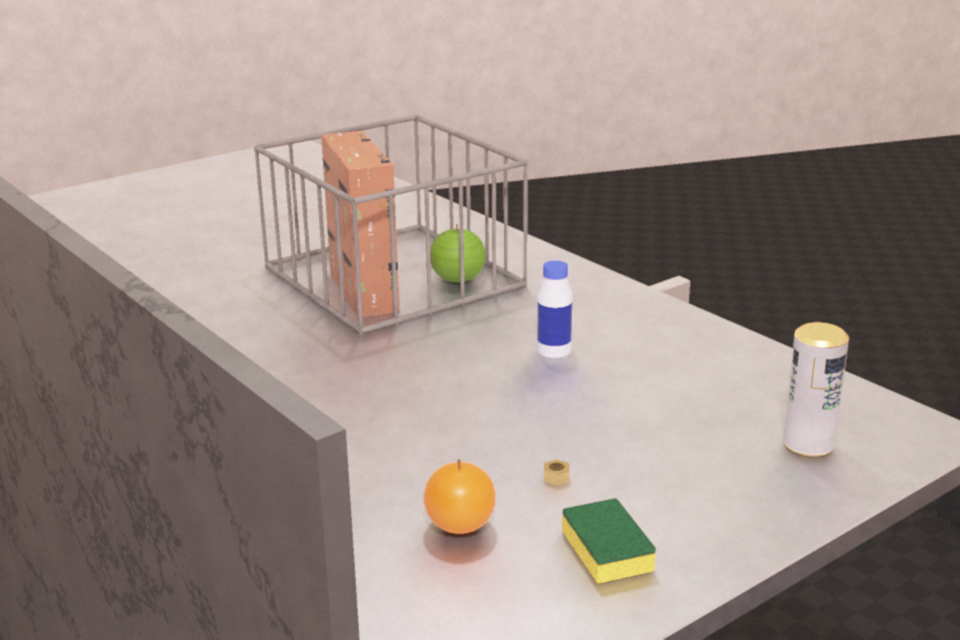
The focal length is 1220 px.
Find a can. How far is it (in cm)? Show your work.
Location: (815, 389)
Edges: (806, 455), (823, 323)
Apparent span = sqrt((823 - 806)^2 + (455 - 323)^2) = 133 px
True span: about 14.0 cm
Depth = focal length * true span / apparent span = 1220 * 14.0 / 133 = 128.4 cm
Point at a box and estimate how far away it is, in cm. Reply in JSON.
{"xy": [356, 180], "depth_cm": 151.8}
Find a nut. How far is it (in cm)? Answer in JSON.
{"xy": [556, 472], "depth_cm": 122.5}
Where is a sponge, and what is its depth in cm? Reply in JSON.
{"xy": [608, 540], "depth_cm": 109.7}
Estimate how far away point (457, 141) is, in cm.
458.3
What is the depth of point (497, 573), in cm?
109.7
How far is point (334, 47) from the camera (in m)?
4.308
